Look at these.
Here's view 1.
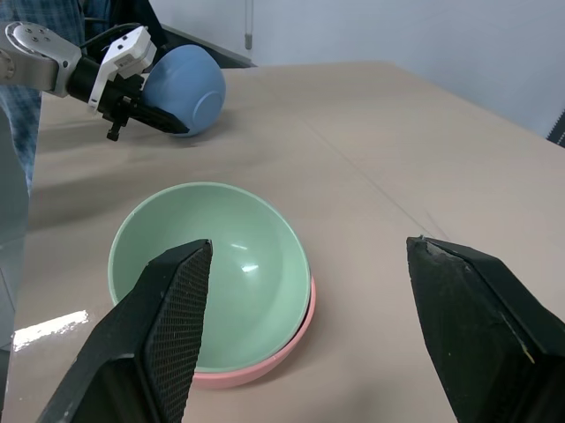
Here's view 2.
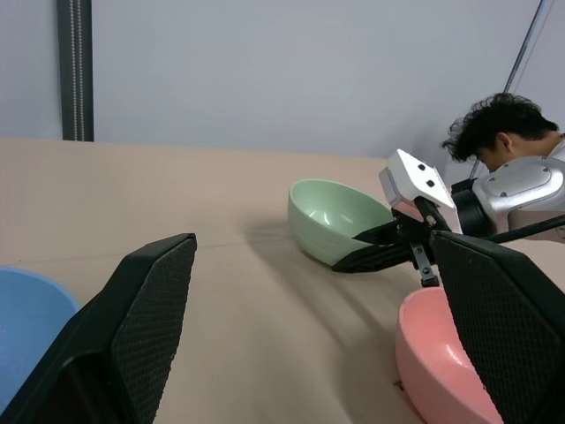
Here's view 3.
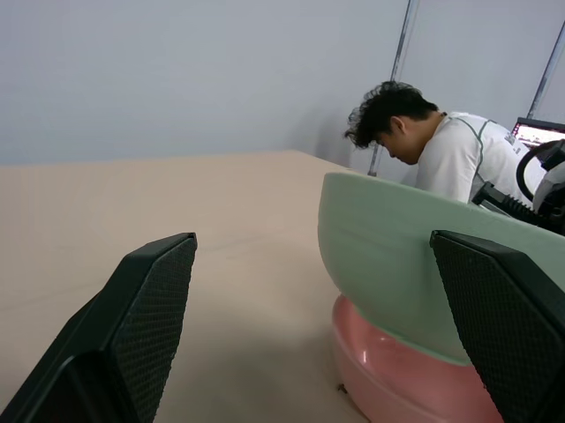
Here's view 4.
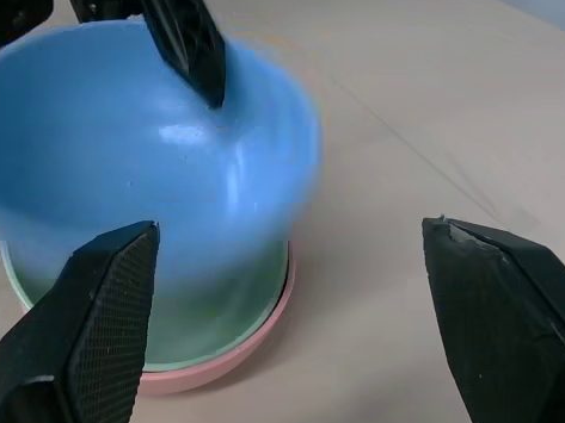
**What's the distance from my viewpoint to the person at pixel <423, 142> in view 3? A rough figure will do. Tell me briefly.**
104 cm.

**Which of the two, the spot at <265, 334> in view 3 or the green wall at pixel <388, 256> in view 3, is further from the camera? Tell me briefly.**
That's the spot at <265, 334> in view 3.

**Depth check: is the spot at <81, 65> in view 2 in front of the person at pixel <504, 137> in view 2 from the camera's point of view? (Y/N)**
Y

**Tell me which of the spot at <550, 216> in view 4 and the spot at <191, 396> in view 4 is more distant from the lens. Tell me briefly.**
The spot at <550, 216> in view 4 is deeper.

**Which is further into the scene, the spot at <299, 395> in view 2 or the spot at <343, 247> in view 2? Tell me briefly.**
Looks like the spot at <343, 247> in view 2.

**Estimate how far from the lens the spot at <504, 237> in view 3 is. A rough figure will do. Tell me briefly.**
10 cm from the camera.

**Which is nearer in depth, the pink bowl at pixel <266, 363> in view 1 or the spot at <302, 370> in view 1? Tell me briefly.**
The nearer one is the pink bowl at pixel <266, 363> in view 1.

